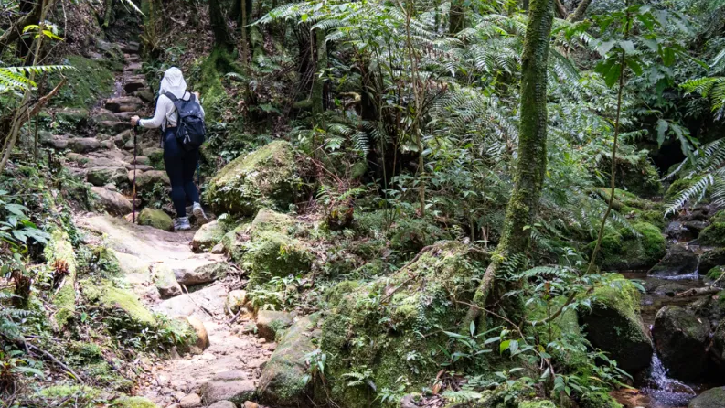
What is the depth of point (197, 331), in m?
5.352
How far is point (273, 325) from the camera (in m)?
5.473
